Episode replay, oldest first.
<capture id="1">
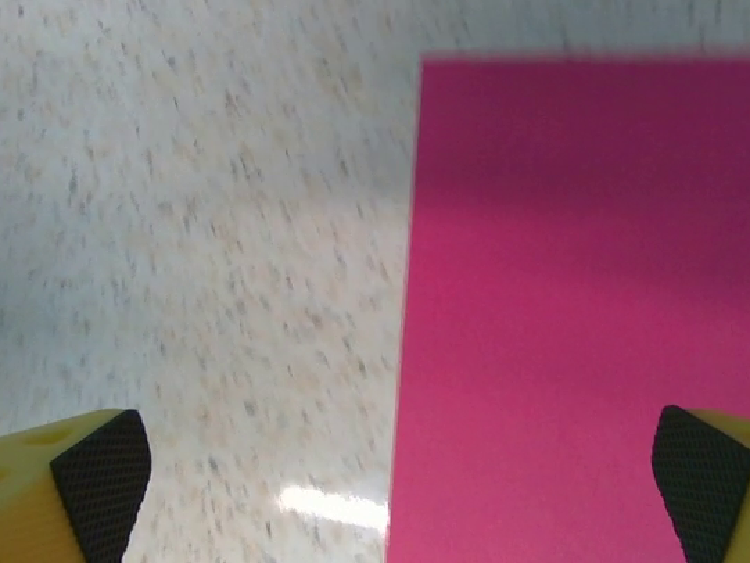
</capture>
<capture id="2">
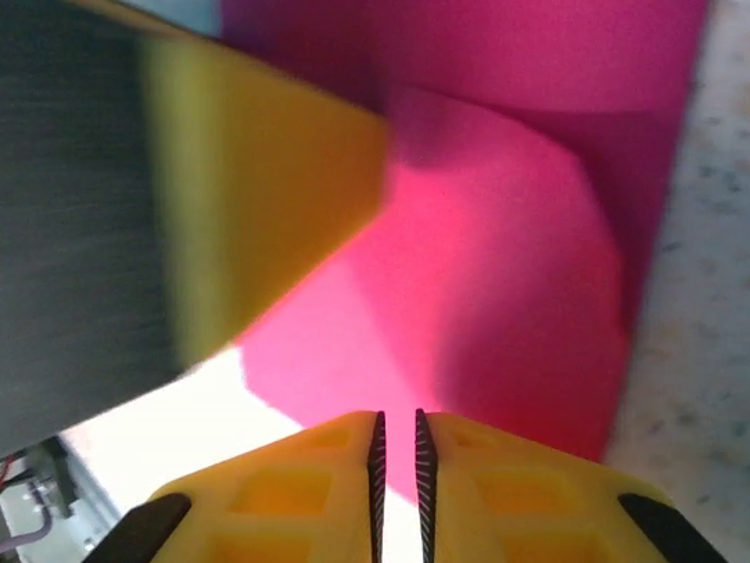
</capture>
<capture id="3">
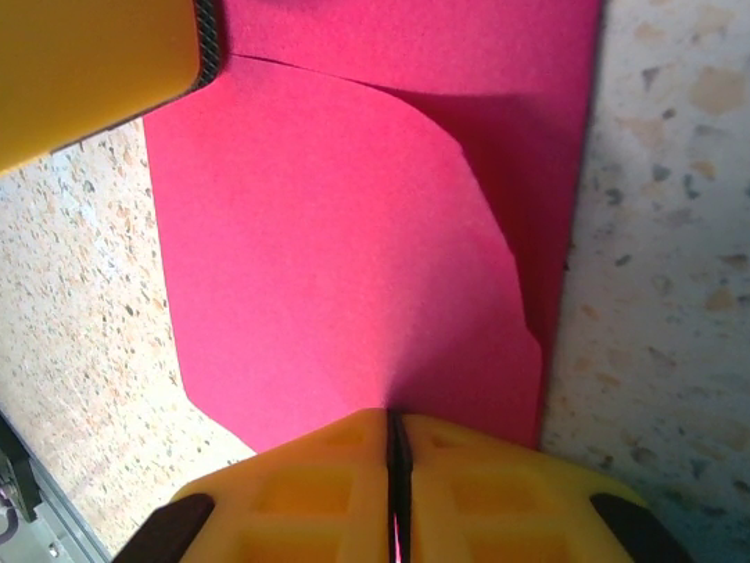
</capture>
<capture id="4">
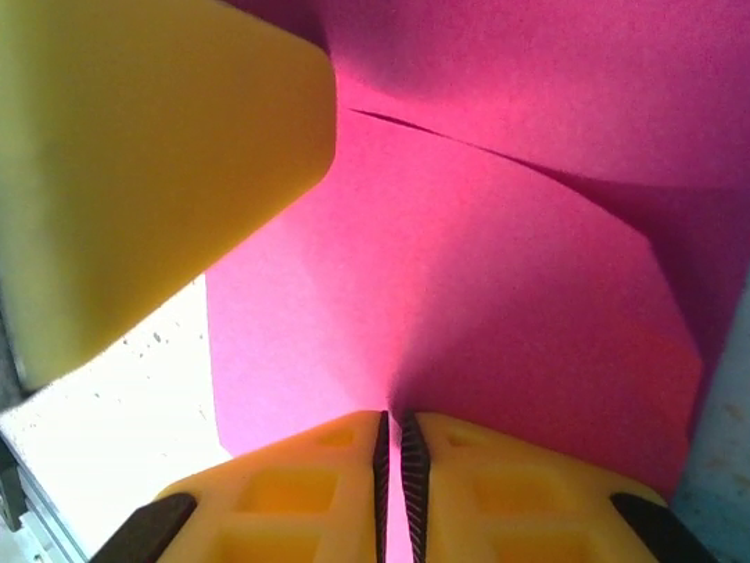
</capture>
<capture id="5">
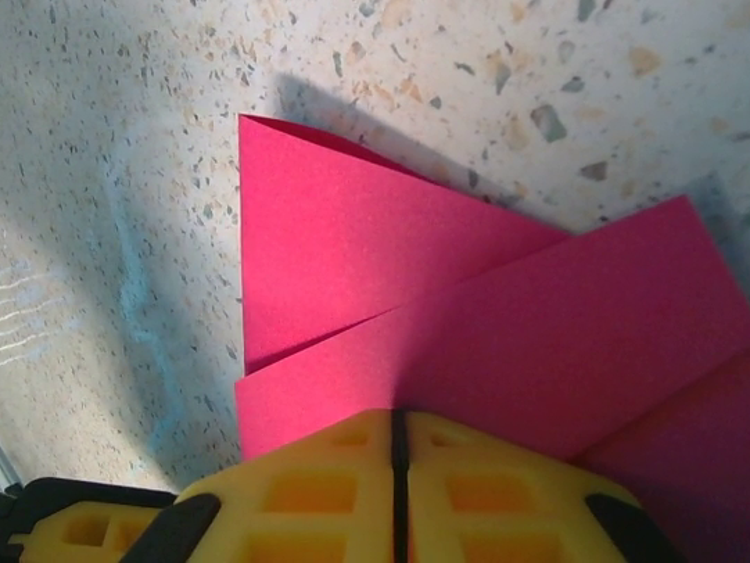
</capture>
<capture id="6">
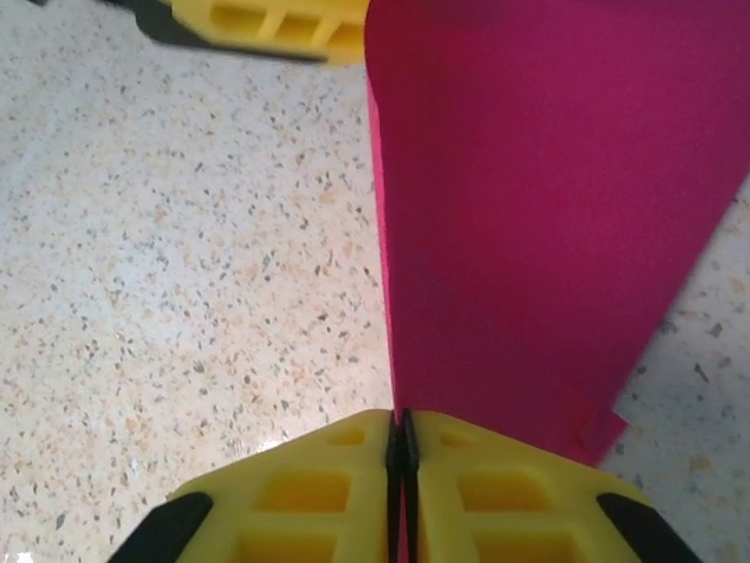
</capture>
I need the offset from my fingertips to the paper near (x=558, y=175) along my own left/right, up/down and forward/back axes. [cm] right: 4.0cm, then up: 2.6cm, then forward: 6.1cm
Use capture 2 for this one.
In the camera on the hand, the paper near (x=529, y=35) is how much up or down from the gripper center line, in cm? up: 6.4cm
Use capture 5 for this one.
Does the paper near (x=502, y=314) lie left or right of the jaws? right
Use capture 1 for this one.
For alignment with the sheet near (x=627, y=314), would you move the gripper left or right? right
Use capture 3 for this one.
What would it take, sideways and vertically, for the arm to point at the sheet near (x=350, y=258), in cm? left: 0.8cm, then up: 3.0cm
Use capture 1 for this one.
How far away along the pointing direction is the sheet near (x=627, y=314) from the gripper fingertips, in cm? roughly 5.8cm
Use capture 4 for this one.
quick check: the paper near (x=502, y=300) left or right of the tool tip right
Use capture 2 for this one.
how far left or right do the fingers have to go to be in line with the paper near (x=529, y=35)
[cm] right: 1.7cm
